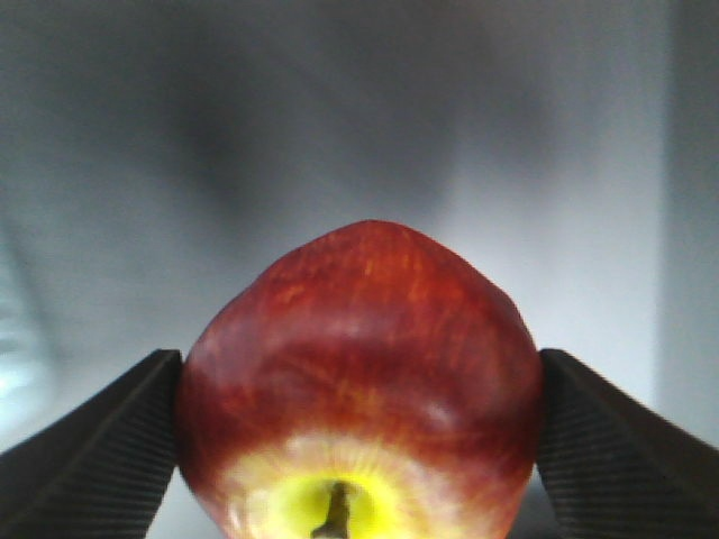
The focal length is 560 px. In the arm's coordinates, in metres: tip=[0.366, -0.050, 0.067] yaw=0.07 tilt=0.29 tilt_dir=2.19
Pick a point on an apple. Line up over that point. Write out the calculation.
Apple: pixel (360, 326)
Spot straight below the gripper: (366, 394)
Offset right in the picture ≈ 0.001 m
Offset up in the picture ≈ 0.021 m
Picture right, in the arm's axes = (cos(yaw), sin(yaw)) = (cos(0.07), sin(0.07)) = (0.998, 0.070)
Picture up, in the arm's axes = (-sin(yaw), cos(yaw)) = (-0.070, 0.998)
Move = offset right × picture right + offset up × picture up = 0.001 × (0.998, 0.070) + 0.021 × (-0.070, 0.998) = (0.000, 0.021) m
Goal = tip + move = (0.366, -0.050) + (0.000, 0.021) = (0.366, -0.029) m
Length of the move = √(0.000² + 0.021²) = 0.021 m
Lined up to begin with (within 0.02 m)? 0.021 ≥ 0.02, so no
